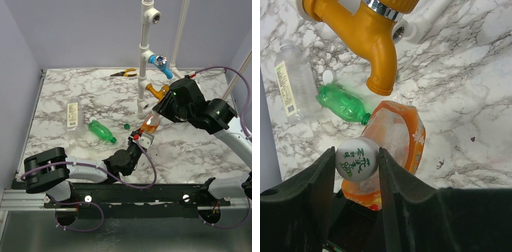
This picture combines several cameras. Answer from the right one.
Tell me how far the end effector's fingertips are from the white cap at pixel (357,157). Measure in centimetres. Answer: Approximately 1.1 cm.
